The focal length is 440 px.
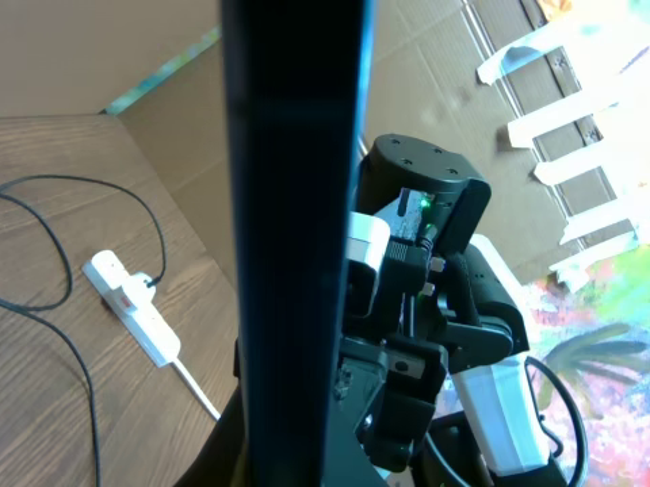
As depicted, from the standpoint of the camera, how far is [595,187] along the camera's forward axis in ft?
3.267

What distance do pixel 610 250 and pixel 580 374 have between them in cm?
30.6

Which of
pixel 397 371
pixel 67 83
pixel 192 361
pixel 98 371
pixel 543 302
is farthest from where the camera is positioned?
pixel 543 302

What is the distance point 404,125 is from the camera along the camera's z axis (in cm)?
95.5

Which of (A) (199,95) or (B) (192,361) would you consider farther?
(A) (199,95)

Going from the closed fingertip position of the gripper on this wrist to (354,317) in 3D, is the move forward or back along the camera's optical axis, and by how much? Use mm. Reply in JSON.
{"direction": "forward", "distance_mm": 111}

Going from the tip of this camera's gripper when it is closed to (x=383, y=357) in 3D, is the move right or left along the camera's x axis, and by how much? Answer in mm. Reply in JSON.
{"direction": "right", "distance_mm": 35}

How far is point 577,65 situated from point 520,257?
0.414 metres

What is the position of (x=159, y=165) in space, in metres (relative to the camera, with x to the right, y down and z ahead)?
(-0.387, -0.181, 0.995)

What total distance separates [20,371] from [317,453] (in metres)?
0.553

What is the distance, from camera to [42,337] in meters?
0.521

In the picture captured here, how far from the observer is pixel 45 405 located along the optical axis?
48.1 centimetres

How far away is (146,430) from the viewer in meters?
0.602

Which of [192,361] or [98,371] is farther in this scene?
[192,361]

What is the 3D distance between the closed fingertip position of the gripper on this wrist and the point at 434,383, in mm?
138

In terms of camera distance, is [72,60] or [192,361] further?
[192,361]

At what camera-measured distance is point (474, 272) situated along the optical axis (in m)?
0.301

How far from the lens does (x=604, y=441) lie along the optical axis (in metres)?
1.138

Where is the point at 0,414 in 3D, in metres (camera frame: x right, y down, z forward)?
(-0.341, 0.181, 0.431)

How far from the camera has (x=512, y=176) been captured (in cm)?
98.8

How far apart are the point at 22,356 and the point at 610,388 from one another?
4.031 ft

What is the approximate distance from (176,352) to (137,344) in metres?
0.068

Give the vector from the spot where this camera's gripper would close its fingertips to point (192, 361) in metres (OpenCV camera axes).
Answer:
(-0.231, 0.181, 0.685)

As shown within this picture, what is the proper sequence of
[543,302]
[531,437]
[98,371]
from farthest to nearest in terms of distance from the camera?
[543,302] → [98,371] → [531,437]

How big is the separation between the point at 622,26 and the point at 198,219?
3.193ft

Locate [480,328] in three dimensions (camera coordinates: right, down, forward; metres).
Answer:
(0.097, 0.053, 0.285)

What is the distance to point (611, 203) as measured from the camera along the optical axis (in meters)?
1.004
